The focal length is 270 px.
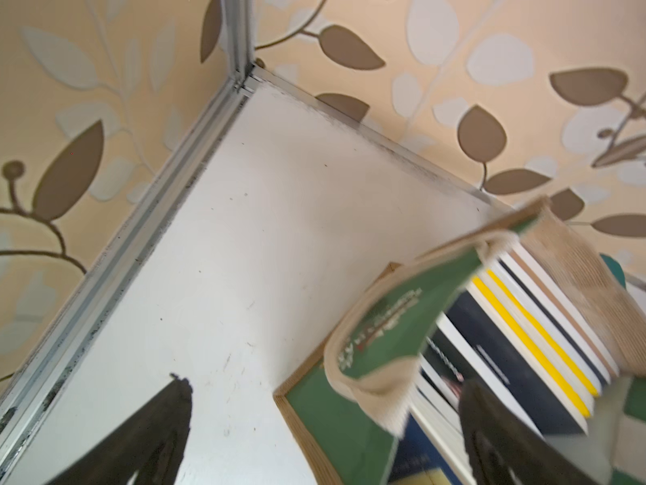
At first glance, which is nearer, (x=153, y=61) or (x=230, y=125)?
(x=153, y=61)

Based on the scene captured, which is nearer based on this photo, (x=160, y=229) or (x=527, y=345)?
(x=527, y=345)

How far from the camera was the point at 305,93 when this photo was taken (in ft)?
1.647

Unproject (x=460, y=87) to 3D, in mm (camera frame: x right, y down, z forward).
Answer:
(207, -219, 404)

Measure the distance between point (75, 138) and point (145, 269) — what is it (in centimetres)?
15.5

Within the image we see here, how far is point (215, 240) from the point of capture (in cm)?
38.3

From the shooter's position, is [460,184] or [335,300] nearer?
[335,300]

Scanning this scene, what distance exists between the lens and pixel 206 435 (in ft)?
1.045

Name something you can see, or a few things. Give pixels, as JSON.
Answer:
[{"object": "white rope handle", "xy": [375, 391]}]

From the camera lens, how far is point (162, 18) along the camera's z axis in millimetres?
303

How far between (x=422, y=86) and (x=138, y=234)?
475 mm

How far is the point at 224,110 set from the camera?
45.6cm

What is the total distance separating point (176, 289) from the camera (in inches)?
13.95

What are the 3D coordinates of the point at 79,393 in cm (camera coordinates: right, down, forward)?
(-27.2, 15.7, 30.4)

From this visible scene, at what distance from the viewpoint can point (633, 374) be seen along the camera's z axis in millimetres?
233

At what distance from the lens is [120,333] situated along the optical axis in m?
0.327

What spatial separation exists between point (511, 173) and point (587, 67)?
0.587 ft

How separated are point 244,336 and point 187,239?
0.484ft
